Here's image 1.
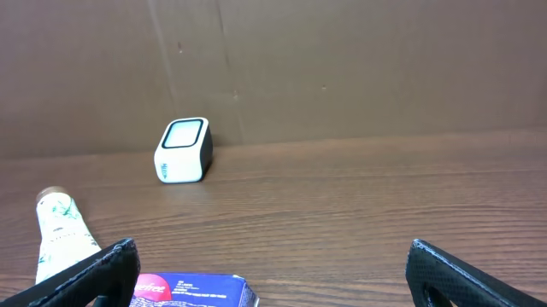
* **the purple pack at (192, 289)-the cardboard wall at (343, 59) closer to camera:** The purple pack
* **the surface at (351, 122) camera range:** 595 millimetres
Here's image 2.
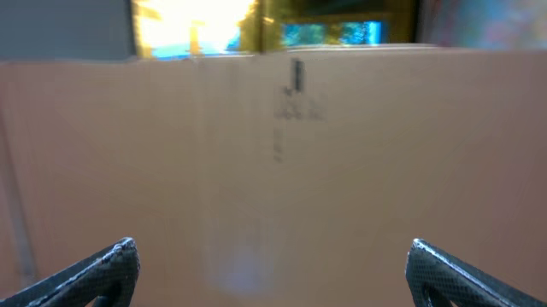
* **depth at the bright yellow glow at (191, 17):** 2442 millimetres
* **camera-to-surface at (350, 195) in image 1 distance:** 420 millimetres
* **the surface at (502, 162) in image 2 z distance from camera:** 524 millimetres
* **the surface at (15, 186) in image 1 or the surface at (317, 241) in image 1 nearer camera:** The surface at (317, 241) in image 1
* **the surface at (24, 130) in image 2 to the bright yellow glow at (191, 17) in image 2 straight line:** 1954 millimetres
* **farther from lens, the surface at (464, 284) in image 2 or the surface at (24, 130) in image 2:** The surface at (24, 130) in image 2
